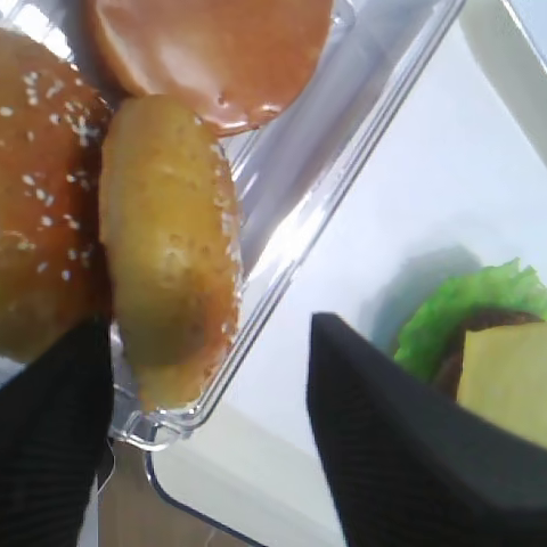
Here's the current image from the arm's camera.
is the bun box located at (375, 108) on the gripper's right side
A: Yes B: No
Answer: A
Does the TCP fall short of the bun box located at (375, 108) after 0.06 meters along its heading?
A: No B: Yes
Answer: B
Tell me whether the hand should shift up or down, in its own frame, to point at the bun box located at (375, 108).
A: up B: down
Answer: A
